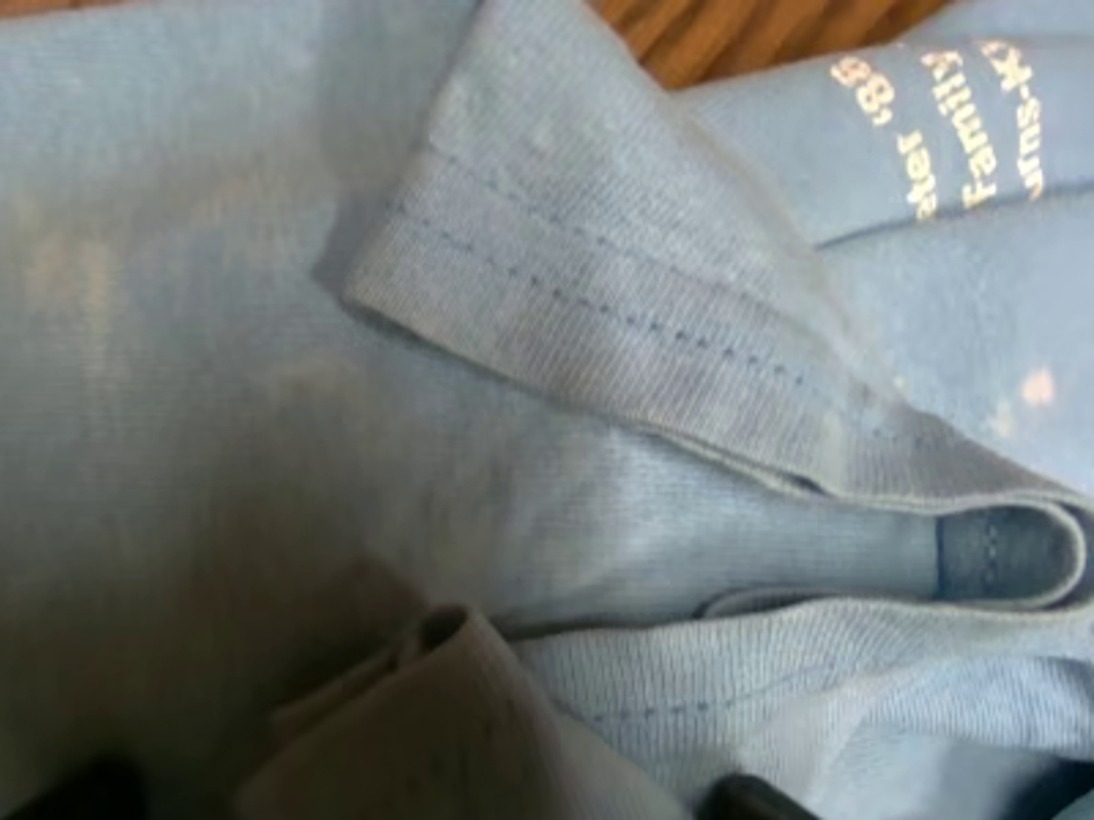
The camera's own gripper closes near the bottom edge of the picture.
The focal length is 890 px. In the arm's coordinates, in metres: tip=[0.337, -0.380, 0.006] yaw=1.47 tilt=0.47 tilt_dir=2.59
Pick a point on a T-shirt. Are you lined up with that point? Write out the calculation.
T-shirt: at (370, 419)
Where the gripper would land: (423, 809)
Gap right in the picture ≈ -0.006 m
Gap up in the picture ≈ 0.042 m
Picture right, in the arm's axes = (cos(yaw), sin(yaw)) = (cos(1.47), sin(1.47)) = (0.101, 0.995)
Picture up, in the arm's axes = (-sin(yaw), cos(yaw)) = (-0.995, 0.101)
Move = gap right × picture right + gap up × picture up = -0.006 × (0.101, 0.995) + 0.042 × (-0.995, 0.101) = (-0.042, -0.002) m
New position = tip + move = (0.337, -0.380) + (-0.042, -0.002) = (0.295, -0.382) m
Length of the move = √((-0.042)² + (-0.002)²) = 0.042 m
Lined up (within 0.02 m)? 0.042 ≥ 0.02, so no
